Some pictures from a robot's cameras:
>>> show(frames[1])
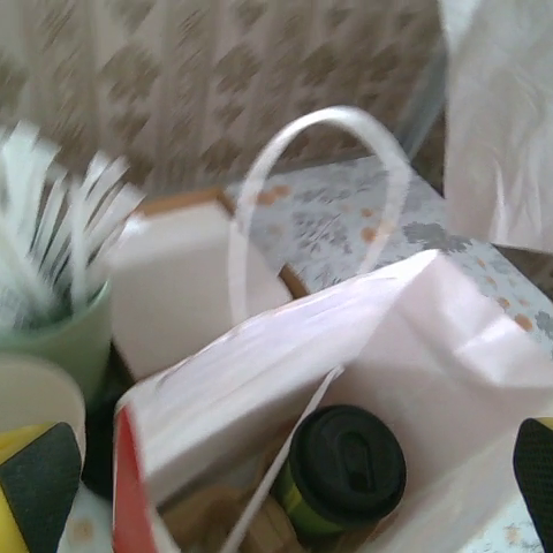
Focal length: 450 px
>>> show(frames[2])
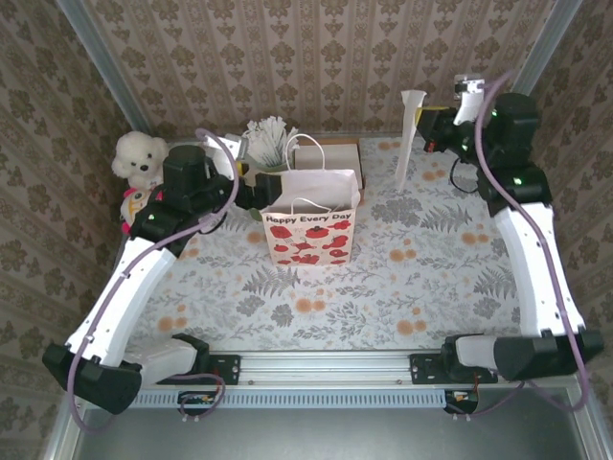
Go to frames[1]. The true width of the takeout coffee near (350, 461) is 0.107 m.
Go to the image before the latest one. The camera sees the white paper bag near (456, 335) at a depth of 0.286 m.
